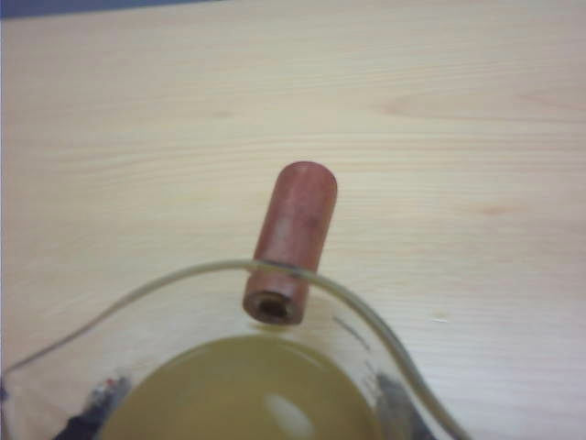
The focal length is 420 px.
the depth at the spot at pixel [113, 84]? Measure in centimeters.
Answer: Looks like 27.5 cm.
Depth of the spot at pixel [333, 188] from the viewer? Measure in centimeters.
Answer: It's 11.8 cm away.
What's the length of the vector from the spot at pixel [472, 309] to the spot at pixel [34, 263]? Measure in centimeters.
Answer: About 16.3 cm, straight-line.
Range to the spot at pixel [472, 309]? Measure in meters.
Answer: The camera is 0.133 m from the spot at pixel [472, 309].
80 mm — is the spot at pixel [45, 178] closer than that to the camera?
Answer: no
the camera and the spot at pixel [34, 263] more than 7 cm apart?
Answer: yes
